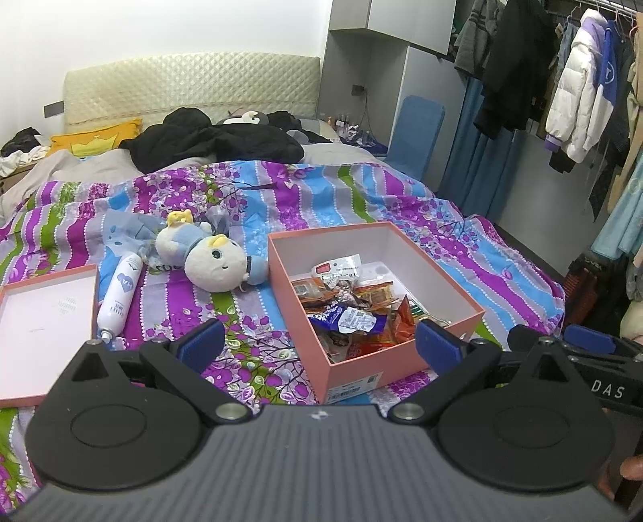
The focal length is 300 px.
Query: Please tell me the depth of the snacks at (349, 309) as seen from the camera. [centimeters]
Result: It's roughly 54.8 cm from the lens.
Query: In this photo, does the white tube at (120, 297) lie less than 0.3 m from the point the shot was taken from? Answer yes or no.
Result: no
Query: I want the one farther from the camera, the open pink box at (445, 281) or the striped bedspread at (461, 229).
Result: It's the striped bedspread.
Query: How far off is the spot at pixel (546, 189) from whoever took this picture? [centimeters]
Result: 181.4 cm from the camera.
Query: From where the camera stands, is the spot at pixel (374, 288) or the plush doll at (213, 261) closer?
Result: The plush doll at (213, 261) sits closer.
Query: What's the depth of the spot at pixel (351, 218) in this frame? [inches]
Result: Maybe 38.2 in.
